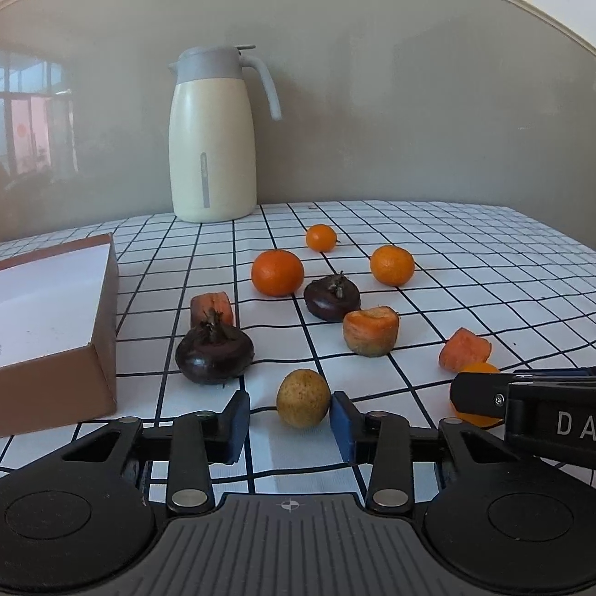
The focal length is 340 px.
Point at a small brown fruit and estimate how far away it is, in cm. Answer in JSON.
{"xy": [371, 332], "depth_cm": 20.3}
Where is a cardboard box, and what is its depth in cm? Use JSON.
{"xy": [19, 333], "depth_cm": 22.4}
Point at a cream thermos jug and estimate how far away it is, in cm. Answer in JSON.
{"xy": [210, 125], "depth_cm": 40.7}
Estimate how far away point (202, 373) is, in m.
0.18
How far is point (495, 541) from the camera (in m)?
0.04
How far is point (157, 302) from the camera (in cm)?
27.5
